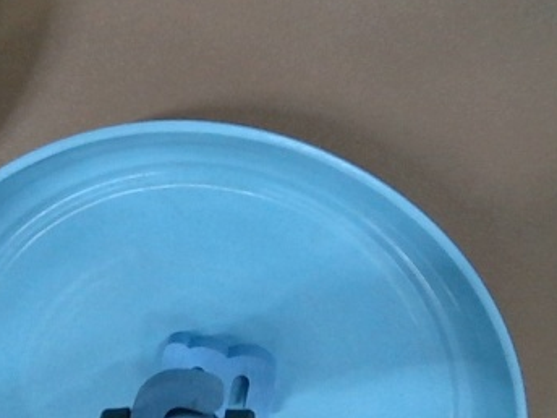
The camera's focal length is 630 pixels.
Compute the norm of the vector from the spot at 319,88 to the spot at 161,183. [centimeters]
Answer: 6cm.
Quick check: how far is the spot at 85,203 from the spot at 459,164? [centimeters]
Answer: 11cm.
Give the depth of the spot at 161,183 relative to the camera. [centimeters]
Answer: 19cm.
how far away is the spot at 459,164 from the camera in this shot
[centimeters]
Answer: 20cm.
